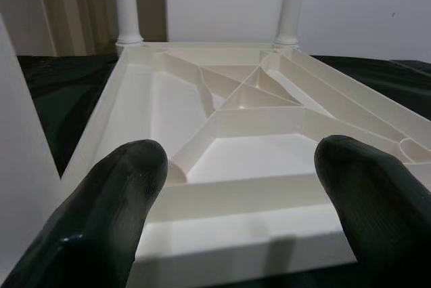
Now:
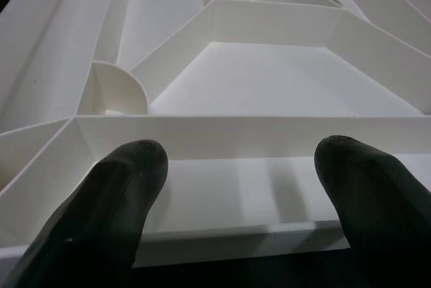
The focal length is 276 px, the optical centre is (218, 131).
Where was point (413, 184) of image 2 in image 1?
on the gripper
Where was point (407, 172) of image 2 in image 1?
on the gripper
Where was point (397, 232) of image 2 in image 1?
on the gripper
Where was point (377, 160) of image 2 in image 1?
on the gripper
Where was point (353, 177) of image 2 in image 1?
on the gripper
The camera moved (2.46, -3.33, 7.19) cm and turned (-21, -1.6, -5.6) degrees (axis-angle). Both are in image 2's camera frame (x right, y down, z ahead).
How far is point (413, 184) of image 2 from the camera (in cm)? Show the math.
In image 1: it moves with the camera, so can't triangulate
Estimated depth ≈ 6.4 cm
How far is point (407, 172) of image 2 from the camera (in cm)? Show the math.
In image 1: it moves with the camera, so can't triangulate
Estimated depth ≈ 6.8 cm
